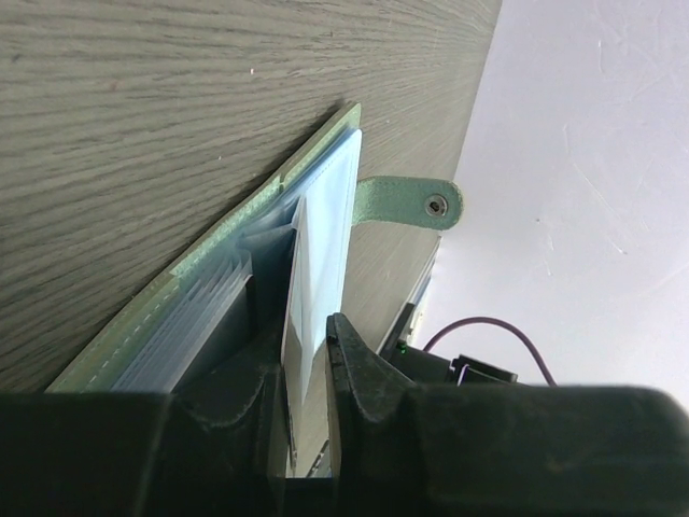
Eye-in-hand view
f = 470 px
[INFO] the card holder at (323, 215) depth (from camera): 0.163 m.
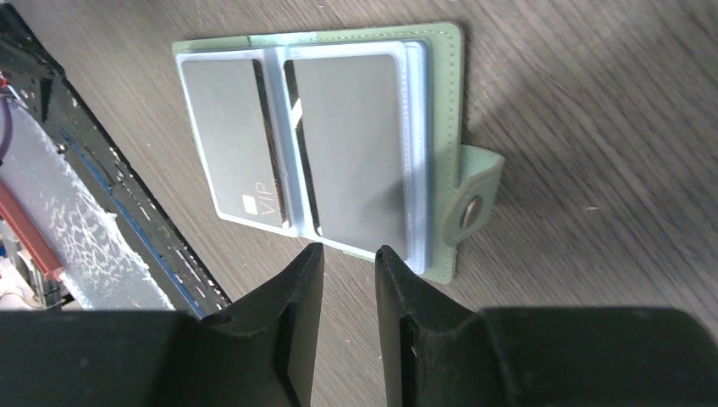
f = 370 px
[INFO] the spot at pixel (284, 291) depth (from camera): 0.093 m.
